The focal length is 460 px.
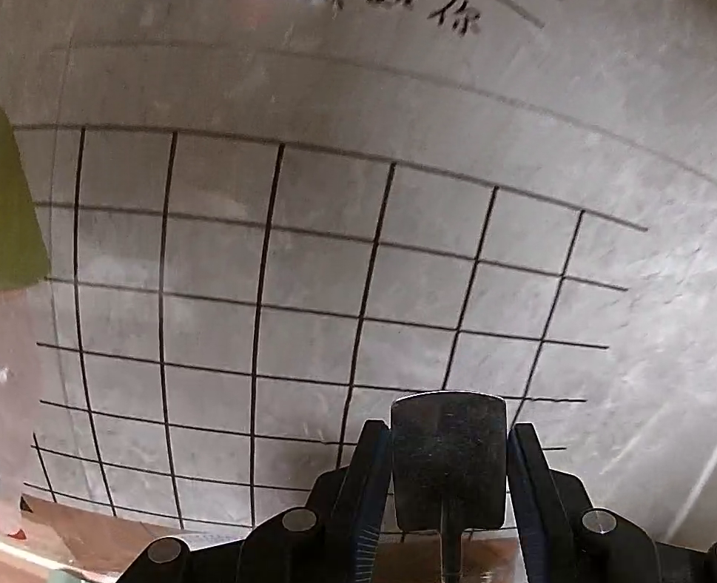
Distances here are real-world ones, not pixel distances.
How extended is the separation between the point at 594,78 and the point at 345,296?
13.4cm

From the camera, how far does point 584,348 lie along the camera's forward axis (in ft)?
0.631

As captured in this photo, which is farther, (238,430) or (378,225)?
(238,430)

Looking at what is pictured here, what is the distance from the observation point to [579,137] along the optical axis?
0.525ft

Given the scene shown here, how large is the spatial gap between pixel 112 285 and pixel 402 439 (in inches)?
5.04

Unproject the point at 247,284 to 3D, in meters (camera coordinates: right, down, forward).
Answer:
(-0.042, -0.003, 0.169)

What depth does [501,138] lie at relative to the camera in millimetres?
159

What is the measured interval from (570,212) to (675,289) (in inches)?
3.11

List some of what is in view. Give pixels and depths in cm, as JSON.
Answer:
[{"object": "metal spatula", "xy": [449, 458], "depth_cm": 11.1}]

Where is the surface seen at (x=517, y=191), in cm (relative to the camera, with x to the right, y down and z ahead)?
(6.1, -4.0, 16.6)

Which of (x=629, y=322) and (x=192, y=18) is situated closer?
(x=192, y=18)

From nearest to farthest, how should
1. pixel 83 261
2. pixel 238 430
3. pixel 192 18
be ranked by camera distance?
pixel 192 18 < pixel 83 261 < pixel 238 430

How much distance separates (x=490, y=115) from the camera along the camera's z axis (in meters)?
0.156

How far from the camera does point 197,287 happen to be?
0.550ft

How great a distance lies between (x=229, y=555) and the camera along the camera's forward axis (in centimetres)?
7.4

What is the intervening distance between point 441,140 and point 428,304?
0.210 feet

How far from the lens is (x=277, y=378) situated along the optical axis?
18.3cm

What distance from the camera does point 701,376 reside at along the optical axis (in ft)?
0.684
